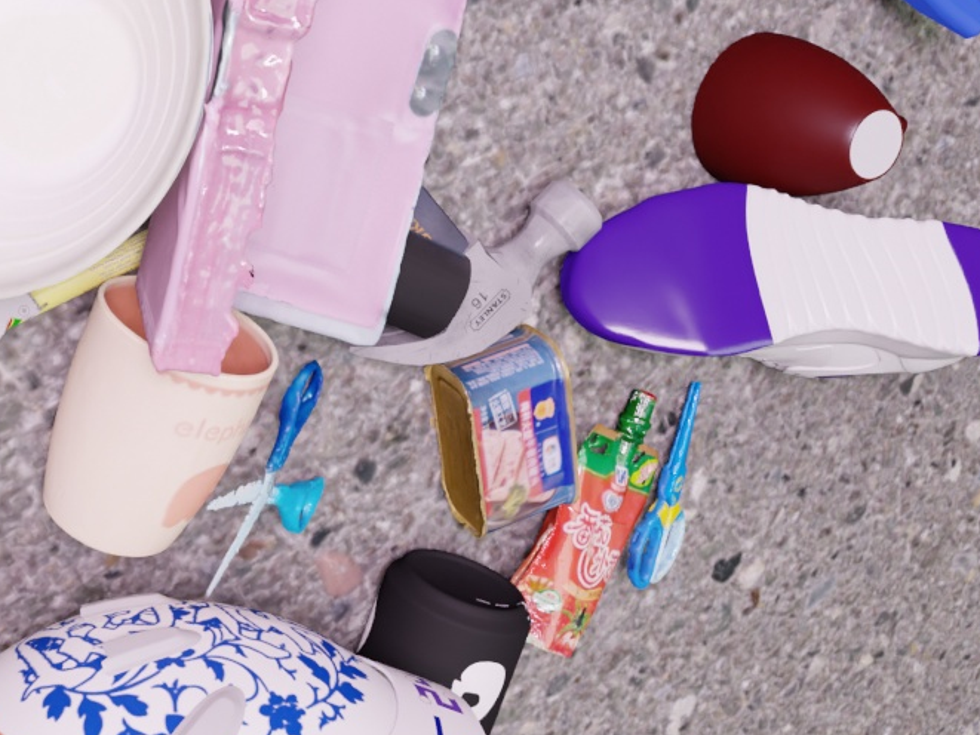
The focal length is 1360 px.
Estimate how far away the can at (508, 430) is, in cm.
70.8
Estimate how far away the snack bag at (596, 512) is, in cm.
76.9
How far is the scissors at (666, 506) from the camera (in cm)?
79.4
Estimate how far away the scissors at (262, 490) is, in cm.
63.9
